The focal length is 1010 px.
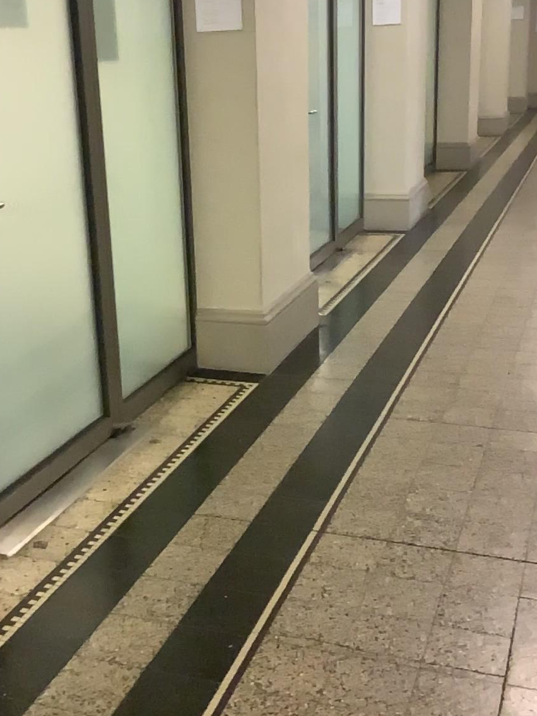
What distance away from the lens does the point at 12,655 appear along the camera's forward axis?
2.56m

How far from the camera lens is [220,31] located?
13.9 feet

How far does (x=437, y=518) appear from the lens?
3.25m

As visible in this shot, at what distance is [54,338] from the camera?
3.57 metres

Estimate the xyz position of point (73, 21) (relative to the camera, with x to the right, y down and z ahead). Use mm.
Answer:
(-682, -1177, 3462)

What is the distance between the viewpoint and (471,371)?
4555 mm

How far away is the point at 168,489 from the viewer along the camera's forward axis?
3.51 m

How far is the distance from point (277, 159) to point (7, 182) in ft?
5.39

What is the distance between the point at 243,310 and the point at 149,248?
535 millimetres

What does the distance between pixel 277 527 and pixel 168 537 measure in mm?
344

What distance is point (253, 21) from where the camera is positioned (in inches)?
166

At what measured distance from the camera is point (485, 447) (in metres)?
3.78

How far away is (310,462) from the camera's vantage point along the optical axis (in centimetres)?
369

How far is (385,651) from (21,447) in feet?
4.83

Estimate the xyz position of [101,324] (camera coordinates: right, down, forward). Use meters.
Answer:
(-0.64, -0.13, 3.86)

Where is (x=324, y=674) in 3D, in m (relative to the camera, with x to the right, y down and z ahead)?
(0.13, 0.77, 2.49)
